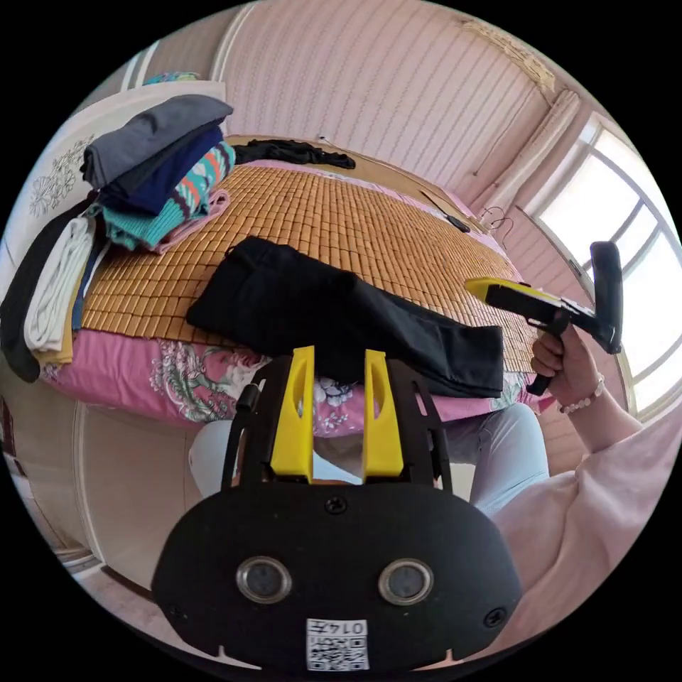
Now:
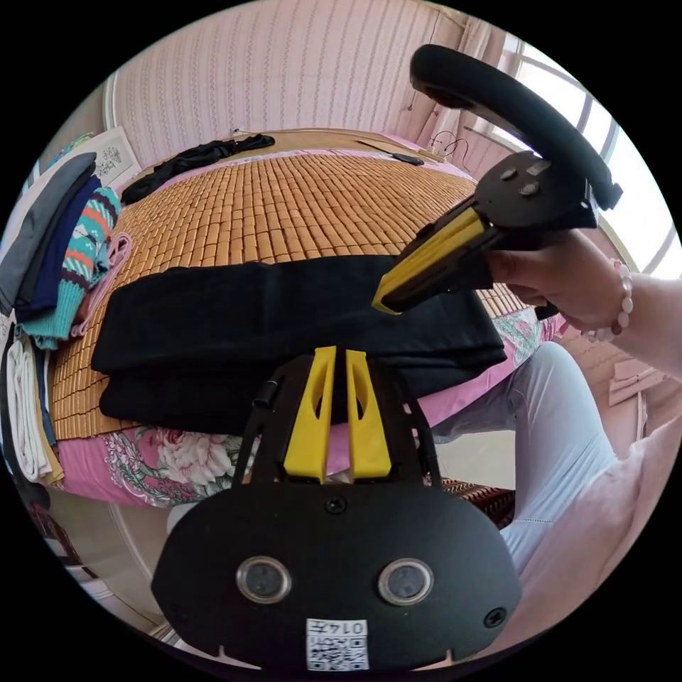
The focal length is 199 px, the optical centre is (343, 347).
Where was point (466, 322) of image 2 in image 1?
[463, 360]
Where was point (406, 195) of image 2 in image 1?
[447, 258]
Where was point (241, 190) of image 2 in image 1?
[328, 205]
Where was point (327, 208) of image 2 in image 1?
[391, 249]
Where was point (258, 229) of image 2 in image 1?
[341, 245]
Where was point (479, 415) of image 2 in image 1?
[451, 445]
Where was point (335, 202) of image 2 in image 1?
[397, 246]
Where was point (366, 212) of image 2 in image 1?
[417, 263]
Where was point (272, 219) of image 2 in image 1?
[351, 242]
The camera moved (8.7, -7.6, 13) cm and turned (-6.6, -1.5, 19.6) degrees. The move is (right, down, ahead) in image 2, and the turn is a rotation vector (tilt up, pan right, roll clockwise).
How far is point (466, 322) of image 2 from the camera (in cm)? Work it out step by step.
Same point in image 1: (463, 360)
Lens distortion: too large to triangulate
Depth: about 27.8 cm
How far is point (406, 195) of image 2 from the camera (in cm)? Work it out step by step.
Same point in image 1: (447, 258)
Lens distortion: too large to triangulate
Depth: about 54.4 cm
